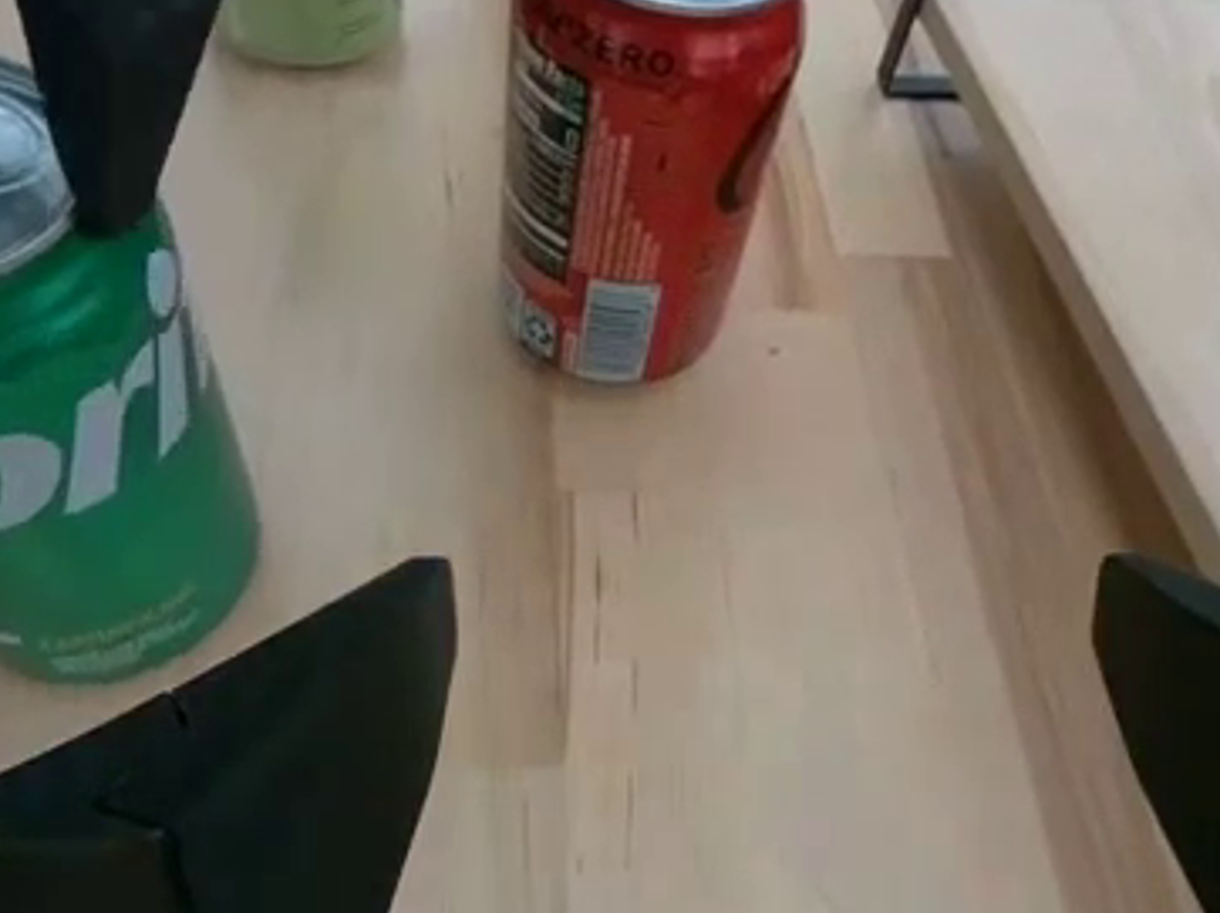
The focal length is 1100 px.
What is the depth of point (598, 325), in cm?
27.9
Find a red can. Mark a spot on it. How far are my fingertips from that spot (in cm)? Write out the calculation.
Where the fingertips would meet: at (795, 595), depth ≈ 10.9 cm
Red can: at (648, 122), depth ≈ 22.7 cm
Ahead = object depth − fingertip depth = 22.7 − 10.9 = 11.8 cm
Right of the fingertips ≈ -1.9 cm
Down from the fingertips ≈ -7.8 cm
Straight-line distance = √(ahead² + right² + down²) = √(11.8² + (-1.9)² + (-7.8)²) = 14.3 cm
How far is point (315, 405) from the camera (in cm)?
28.8
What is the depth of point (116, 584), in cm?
20.6
